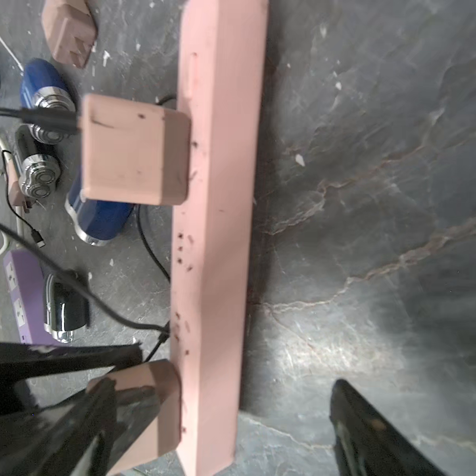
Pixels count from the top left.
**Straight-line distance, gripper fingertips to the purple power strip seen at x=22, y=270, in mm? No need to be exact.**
391 millimetres

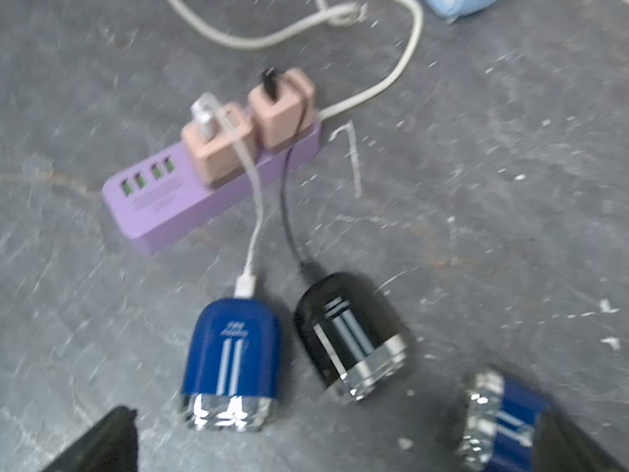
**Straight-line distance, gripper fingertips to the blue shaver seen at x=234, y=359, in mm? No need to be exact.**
163 millimetres

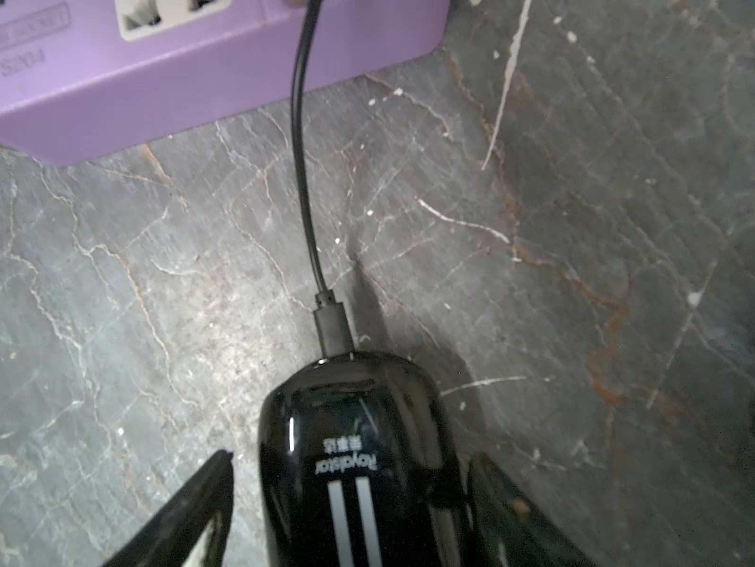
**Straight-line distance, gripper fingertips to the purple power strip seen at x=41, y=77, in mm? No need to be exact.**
140 millimetres

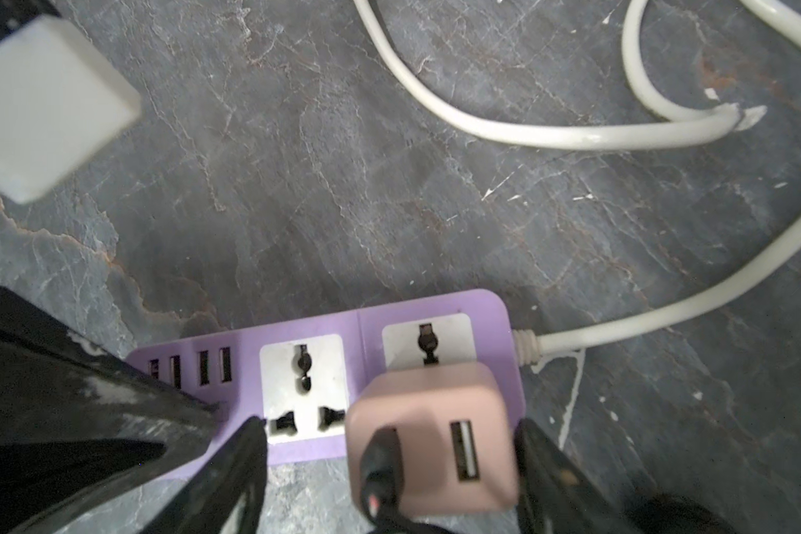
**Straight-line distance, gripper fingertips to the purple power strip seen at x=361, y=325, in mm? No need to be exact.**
44 millimetres

